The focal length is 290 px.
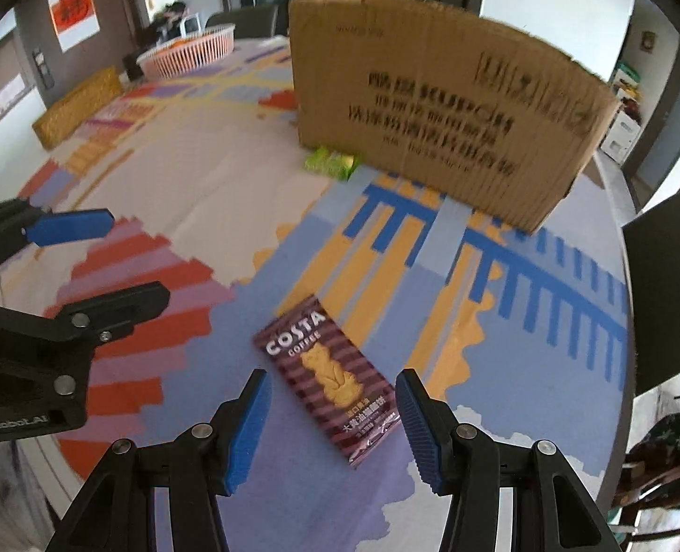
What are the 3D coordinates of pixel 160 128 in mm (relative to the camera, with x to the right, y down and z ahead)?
(-251, -215, 314)

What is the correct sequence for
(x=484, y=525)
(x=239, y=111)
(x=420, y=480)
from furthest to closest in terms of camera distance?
(x=239, y=111)
(x=420, y=480)
(x=484, y=525)

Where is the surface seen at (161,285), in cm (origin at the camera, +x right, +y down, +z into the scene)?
(-7.8, 0.3, 11.0)

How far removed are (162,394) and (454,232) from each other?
23.5cm

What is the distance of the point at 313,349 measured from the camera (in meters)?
0.154

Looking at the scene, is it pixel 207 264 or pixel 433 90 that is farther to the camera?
pixel 207 264

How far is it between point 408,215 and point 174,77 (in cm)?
63.0

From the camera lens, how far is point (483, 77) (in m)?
0.130

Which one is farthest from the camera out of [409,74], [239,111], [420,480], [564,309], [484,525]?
[239,111]

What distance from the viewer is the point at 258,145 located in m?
0.269

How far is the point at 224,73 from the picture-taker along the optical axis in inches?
16.55

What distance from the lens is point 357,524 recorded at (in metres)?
0.110

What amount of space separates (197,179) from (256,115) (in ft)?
0.414

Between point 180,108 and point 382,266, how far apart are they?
1.331 feet

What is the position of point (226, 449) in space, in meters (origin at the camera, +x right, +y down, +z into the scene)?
(-0.029, 0.044, 0.061)

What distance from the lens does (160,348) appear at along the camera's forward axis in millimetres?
159

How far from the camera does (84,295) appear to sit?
0.178 m

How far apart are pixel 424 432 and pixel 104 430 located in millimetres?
198

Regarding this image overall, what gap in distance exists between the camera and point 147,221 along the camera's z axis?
218 millimetres

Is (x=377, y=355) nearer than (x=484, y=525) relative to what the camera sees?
No

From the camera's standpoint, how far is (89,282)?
0.185 m

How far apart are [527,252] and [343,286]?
0.157 m
